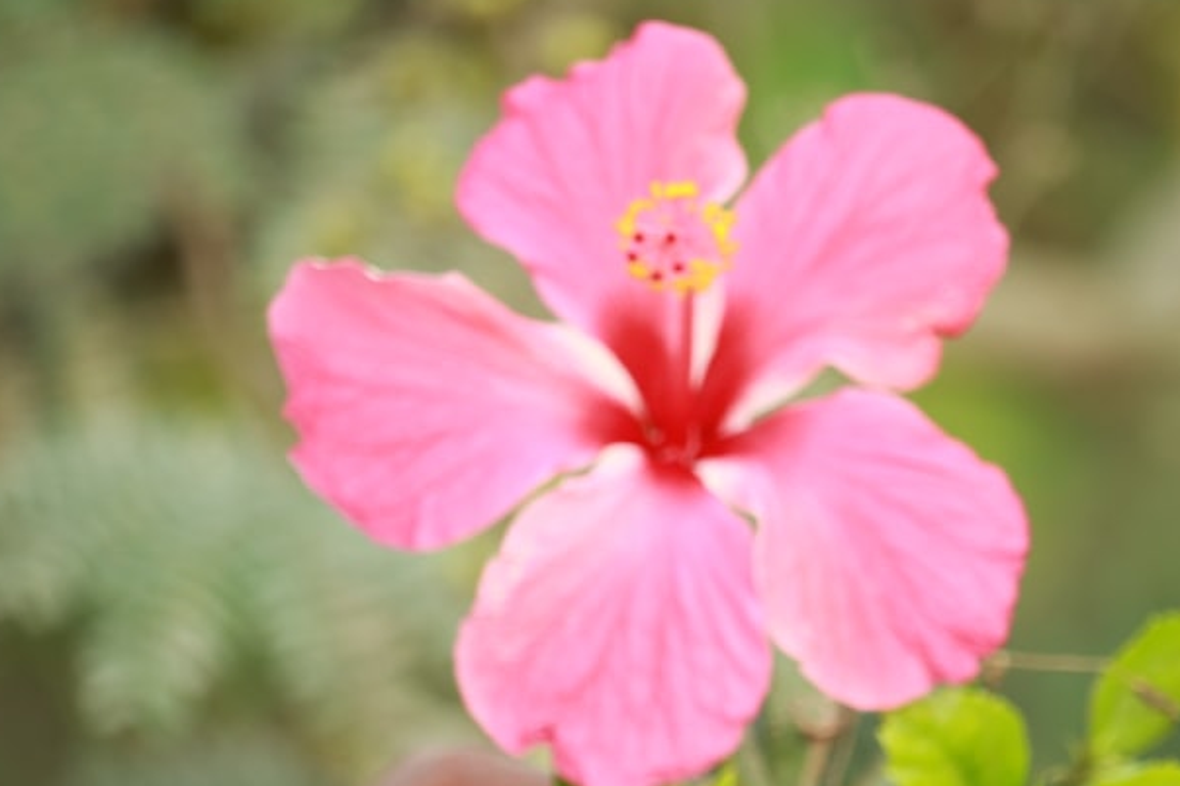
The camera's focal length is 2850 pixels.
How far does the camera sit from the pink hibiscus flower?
529 millimeters
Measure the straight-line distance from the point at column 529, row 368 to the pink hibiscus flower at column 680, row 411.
31 millimeters
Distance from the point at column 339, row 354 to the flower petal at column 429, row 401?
18 millimeters
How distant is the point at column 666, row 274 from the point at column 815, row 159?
34 millimeters
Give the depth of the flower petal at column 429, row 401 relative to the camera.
497 millimeters
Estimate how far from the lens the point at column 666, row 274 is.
515 millimeters
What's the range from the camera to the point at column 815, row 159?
511 millimeters
